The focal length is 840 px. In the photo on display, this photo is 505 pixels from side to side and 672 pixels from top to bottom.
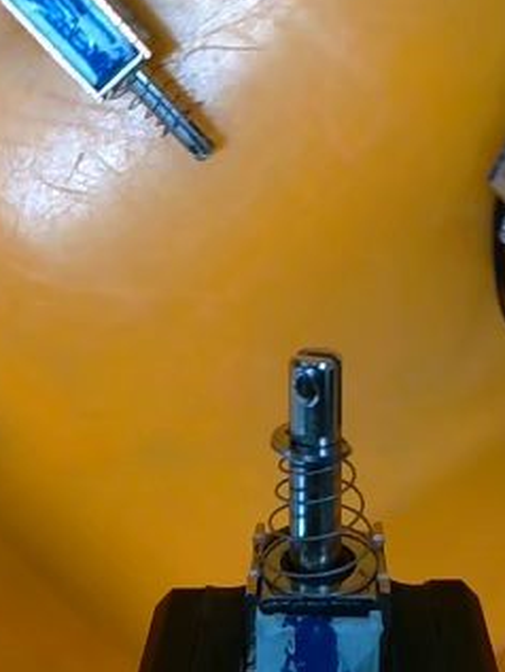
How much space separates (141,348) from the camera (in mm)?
207

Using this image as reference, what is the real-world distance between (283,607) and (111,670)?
0.155 m

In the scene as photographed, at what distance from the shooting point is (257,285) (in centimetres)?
19.6

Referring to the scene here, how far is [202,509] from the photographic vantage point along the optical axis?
0.225 metres

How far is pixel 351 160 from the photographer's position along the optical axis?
180 mm

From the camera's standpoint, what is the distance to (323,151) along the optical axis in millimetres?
181

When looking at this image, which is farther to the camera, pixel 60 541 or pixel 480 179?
pixel 60 541

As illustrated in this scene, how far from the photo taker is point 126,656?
24.1 cm

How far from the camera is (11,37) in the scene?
17.9 centimetres

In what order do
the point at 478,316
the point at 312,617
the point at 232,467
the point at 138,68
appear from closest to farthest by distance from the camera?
the point at 312,617
the point at 138,68
the point at 478,316
the point at 232,467

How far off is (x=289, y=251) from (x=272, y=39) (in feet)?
0.158

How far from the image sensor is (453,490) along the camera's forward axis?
0.213 metres

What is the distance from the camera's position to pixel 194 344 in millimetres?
205

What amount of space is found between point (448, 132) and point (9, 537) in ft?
0.504

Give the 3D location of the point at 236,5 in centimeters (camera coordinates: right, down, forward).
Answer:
(-0.4, -7.0, 17.0)

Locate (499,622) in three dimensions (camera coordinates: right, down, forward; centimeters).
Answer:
(6.6, 7.5, 22.8)

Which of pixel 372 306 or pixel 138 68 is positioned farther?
pixel 372 306

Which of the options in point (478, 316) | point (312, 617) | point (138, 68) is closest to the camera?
point (312, 617)

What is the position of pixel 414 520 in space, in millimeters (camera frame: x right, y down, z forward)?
(42, 46, 218)

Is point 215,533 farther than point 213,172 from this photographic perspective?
Yes

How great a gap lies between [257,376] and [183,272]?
3.1 centimetres

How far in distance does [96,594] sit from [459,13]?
177 mm

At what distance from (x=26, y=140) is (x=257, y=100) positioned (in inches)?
2.11
